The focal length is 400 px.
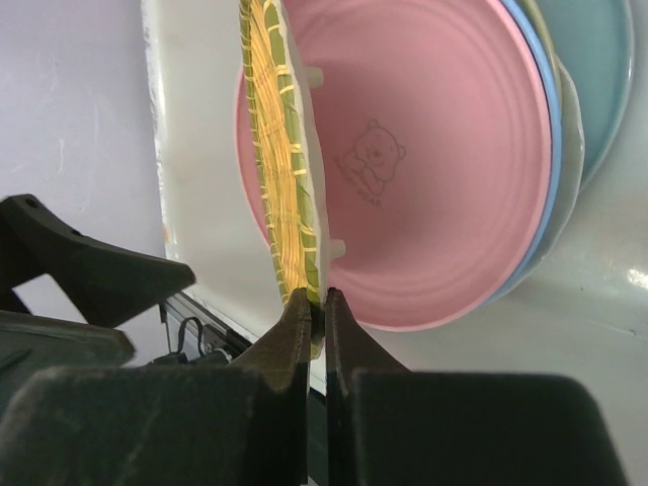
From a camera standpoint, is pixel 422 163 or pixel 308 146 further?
pixel 422 163

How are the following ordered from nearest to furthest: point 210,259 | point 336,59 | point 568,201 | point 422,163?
point 568,201 → point 422,163 → point 336,59 → point 210,259

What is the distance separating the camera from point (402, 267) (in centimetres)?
22.9

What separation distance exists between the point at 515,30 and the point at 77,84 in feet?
2.413

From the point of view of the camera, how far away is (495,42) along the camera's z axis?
0.158 m

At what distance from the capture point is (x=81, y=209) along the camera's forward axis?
708mm

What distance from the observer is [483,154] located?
17.7cm

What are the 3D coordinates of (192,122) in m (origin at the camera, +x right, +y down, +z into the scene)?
(-0.115, -0.110, 0.346)

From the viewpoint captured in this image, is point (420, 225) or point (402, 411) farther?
point (420, 225)

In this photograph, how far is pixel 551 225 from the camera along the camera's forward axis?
185 millimetres

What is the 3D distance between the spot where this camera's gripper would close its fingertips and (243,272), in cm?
21.4

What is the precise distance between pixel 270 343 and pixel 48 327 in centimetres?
10.8

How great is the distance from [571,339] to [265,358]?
0.228 m

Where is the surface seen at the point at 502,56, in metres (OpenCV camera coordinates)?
(0.071, -0.077, 0.158)

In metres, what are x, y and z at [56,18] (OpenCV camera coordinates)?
(-0.425, -0.363, 0.624)

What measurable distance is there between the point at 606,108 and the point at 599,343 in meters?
0.130

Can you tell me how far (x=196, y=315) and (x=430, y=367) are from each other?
50.8cm

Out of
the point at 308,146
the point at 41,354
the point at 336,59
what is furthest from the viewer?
the point at 336,59

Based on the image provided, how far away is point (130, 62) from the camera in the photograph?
27.69 inches

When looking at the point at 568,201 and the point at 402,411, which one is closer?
the point at 402,411

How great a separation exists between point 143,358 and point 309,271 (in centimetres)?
85.3

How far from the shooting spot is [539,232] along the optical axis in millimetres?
165

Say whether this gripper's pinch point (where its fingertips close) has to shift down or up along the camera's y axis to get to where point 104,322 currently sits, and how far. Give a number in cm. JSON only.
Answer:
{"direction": "down", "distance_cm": 2.9}

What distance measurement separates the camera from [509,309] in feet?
0.869

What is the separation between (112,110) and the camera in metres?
0.704

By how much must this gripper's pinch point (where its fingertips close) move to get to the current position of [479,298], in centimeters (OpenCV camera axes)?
(7.5, 0.5, 4.0)

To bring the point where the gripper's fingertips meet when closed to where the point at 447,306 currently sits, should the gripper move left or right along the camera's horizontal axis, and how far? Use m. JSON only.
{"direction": "right", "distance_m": 0.065}
